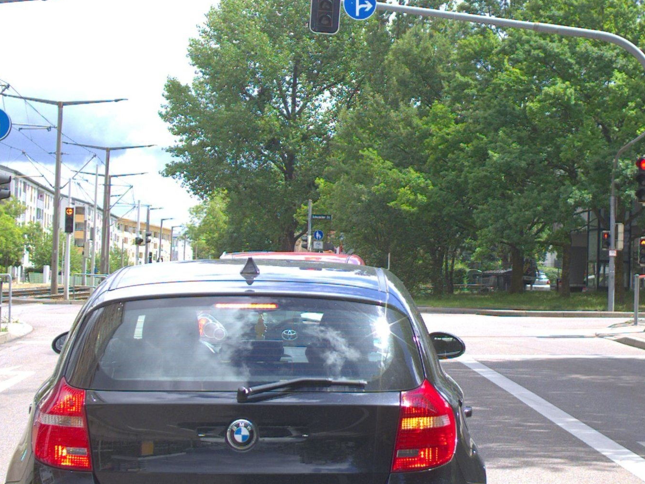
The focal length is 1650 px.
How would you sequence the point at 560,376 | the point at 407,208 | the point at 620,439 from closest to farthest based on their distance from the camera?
the point at 620,439 → the point at 560,376 → the point at 407,208

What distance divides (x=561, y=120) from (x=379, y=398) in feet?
169

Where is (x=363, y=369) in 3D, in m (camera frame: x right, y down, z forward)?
(0.15, 0.46, 5.92)

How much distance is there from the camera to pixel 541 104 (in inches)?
2328

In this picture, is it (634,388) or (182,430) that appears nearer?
(182,430)

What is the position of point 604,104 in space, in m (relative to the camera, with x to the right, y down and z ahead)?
(9.95, -4.83, 58.09)

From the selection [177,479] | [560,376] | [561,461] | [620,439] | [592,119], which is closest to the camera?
[177,479]

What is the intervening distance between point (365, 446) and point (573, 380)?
13.9 metres

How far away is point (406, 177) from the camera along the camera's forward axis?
64.7m

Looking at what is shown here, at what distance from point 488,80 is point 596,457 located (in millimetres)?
48675

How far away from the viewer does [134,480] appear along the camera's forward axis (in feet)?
17.4

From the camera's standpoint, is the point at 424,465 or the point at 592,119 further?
the point at 592,119

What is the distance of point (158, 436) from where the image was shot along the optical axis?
5343 millimetres

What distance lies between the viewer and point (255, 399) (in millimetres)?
5378

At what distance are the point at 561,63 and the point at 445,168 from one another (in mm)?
12066

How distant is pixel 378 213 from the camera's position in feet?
227

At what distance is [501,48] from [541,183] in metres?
6.84

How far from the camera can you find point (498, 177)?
58.6 metres

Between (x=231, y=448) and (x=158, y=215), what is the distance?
62001 millimetres

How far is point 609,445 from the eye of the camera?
12762 millimetres

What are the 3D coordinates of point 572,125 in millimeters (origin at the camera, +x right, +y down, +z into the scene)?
(8521, -3947, 56125)

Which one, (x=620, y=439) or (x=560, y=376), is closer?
(x=620, y=439)

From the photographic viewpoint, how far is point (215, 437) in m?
5.33
